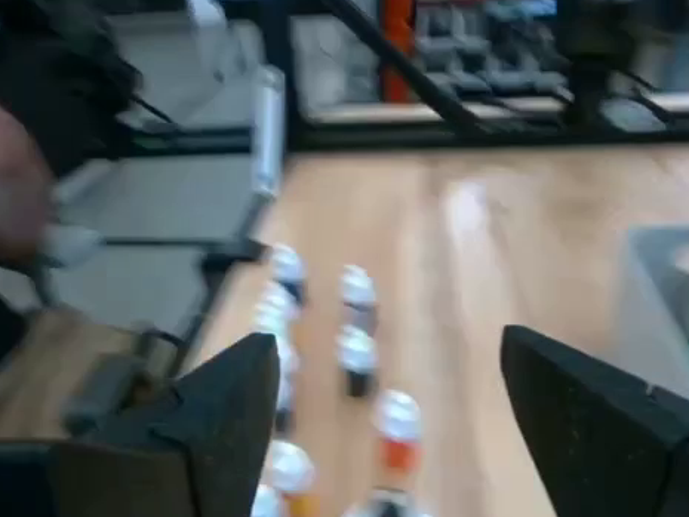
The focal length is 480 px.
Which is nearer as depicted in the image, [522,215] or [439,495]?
[439,495]

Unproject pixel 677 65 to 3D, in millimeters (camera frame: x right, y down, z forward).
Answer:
(1554, -898, 2228)

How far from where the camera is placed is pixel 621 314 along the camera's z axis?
26.5 cm

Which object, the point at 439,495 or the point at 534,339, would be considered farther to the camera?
the point at 439,495

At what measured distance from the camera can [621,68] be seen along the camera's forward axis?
0.532 meters

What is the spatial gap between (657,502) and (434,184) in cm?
48.4

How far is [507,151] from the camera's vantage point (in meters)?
0.585

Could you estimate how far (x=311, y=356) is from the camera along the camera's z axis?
327 mm

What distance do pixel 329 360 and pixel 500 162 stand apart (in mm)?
357

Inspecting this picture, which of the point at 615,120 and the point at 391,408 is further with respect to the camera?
the point at 615,120

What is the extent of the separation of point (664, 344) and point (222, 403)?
0.213 metres

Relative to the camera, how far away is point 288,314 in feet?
1.060

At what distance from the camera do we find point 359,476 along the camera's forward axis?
0.252 meters

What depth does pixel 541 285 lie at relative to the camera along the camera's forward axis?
37.1 cm

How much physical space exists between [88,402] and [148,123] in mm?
520

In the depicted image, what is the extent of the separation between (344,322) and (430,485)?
13.5cm

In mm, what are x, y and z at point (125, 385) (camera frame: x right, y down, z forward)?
(-115, 67, 252)

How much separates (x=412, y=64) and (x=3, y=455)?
0.576 m

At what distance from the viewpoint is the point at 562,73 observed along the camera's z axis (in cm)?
55.7

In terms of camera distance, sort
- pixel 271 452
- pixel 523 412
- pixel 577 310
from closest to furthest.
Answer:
1. pixel 523 412
2. pixel 271 452
3. pixel 577 310

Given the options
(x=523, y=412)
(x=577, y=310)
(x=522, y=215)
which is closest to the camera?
(x=523, y=412)

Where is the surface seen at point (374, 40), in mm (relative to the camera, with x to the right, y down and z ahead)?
(33, -242, 536)

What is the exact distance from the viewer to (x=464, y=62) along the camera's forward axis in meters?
2.026
